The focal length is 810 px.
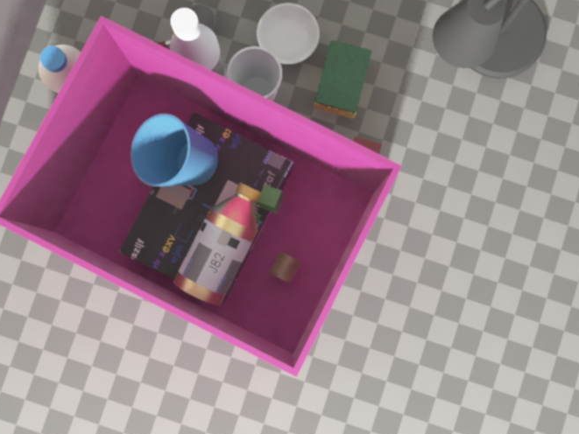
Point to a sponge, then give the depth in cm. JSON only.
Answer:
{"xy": [342, 79], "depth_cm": 109.3}

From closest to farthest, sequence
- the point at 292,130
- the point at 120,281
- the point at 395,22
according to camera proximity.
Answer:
the point at 120,281
the point at 292,130
the point at 395,22

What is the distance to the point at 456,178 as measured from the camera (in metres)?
1.120

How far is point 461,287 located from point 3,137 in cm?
66.6

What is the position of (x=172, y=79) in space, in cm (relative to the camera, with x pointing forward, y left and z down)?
(102.9, 14.8, -17.6)

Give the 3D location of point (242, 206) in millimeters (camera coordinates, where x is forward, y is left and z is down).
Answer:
(988, 58, -12)

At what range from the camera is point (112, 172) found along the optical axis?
1.118 metres

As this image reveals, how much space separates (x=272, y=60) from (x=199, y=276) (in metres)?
0.297

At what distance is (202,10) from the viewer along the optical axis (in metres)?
1.101

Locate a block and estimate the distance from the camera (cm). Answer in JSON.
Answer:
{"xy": [271, 199], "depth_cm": 102.5}

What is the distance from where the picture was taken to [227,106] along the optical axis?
102.6 centimetres

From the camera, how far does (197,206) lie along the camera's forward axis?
105.3 centimetres

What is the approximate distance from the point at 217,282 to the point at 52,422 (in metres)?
0.321

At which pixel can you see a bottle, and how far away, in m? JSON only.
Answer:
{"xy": [220, 247], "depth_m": 0.976}

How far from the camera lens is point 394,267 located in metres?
1.107

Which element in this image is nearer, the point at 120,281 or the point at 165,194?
the point at 120,281

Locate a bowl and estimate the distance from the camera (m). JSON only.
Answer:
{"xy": [288, 32], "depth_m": 1.136}

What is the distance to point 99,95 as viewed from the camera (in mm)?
1016

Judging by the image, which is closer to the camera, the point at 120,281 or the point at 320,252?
the point at 120,281

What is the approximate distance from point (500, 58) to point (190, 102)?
435mm

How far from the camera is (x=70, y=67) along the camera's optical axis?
3.317 ft
